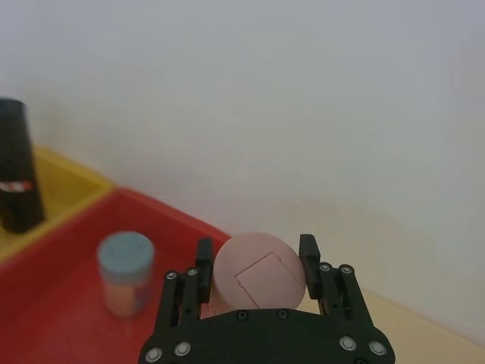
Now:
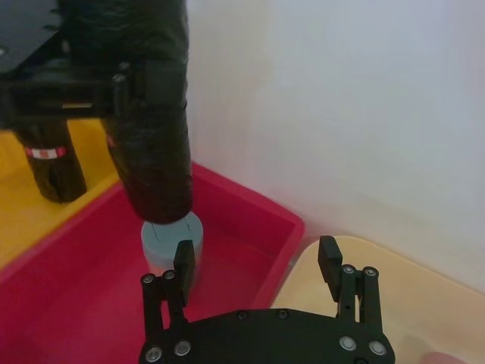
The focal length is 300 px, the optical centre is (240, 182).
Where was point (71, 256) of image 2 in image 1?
[30, 278]
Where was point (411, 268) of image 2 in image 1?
hidden
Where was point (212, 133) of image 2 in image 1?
[165, 169]
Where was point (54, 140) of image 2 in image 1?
[21, 174]
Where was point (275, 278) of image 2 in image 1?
hidden
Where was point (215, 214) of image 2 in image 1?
[167, 241]
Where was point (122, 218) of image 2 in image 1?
[81, 245]
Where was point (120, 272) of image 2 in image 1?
[76, 295]
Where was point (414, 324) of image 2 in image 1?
hidden
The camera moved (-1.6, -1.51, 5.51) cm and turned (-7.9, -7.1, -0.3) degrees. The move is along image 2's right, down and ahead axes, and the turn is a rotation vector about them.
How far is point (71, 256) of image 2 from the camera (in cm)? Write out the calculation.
Match in image 1: (30, 278)
Lens distortion: small
Corrected for the turn = (30, 278) rotated by (7.9, 7.1, 0.3) degrees = (86, 228)
Shift in y = 228 - 256 = -28 px
Pixels from centre = 228 - 182 = 46 px
Depth = (focal length * move down - pixels from centre * move ahead) / shift = (300 * (-1.51) - 46 * 5.51) / (-28) = (-453 - 253.46) / (-28) = -706.46 / (-28) = 25.2 cm
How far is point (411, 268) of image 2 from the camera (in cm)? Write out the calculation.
Match in image 1: hidden, so can't triangulate
Depth ≈ 25.1 cm
